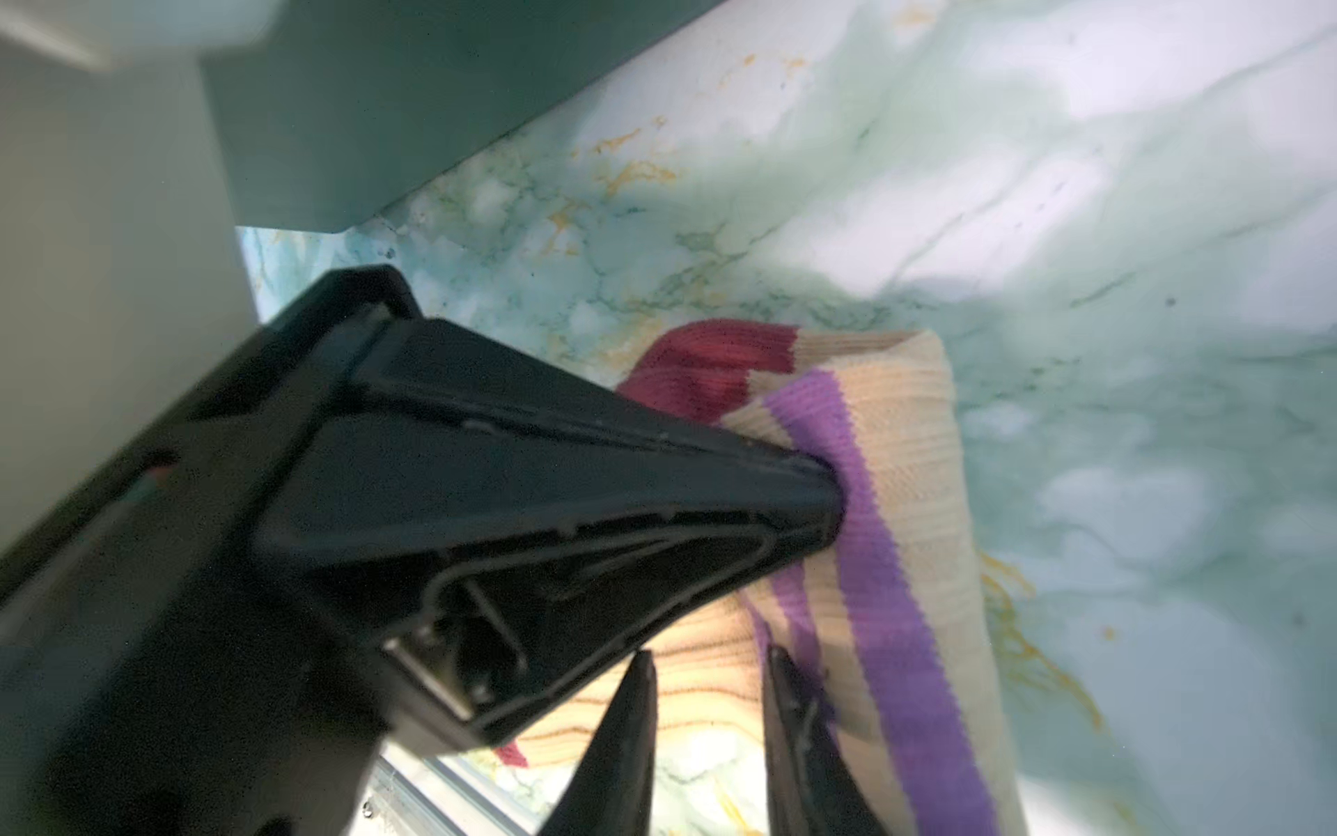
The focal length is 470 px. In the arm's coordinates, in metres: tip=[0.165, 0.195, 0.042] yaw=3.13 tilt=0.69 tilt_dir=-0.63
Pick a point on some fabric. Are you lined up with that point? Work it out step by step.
Fabric: at (874, 614)
Going straight down, the gripper lands at: (749, 623)
Offset right in the picture ~ 0.033 m
Offset up in the picture ~ 0.019 m
Picture right, in the arm's axes = (cos(yaw), sin(yaw)) = (cos(3.13), sin(3.13)) = (-1.000, 0.012)
Picture up, in the arm's axes = (-sin(yaw), cos(yaw)) = (-0.012, -1.000)
Move = offset right * picture right + offset up * picture up = 0.033 * (-1.000, 0.012) + 0.019 * (-0.012, -1.000) = (-0.033, -0.019) m
Target = tip + move = (0.165, 0.195) + (-0.033, -0.019) = (0.132, 0.176) m
Length of the move = sqrt((-0.033)**2 + (-0.019)**2) = 0.038 m
Lined up (within 0.02 m)? 0.038 >= 0.02, so no
